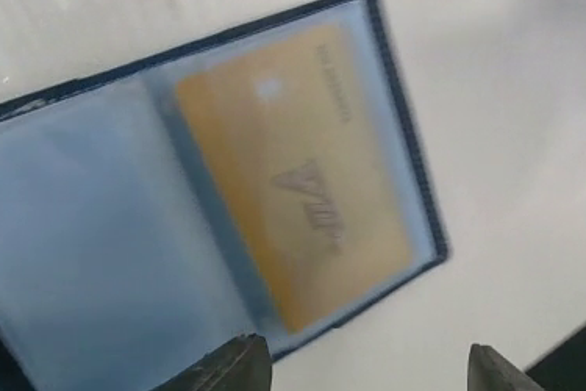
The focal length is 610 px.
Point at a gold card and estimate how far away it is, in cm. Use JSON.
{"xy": [278, 118], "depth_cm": 18.5}
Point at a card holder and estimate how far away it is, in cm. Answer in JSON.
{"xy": [88, 232], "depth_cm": 16.1}
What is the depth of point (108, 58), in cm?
16.4
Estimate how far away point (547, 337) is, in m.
0.294
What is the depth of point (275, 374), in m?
0.213
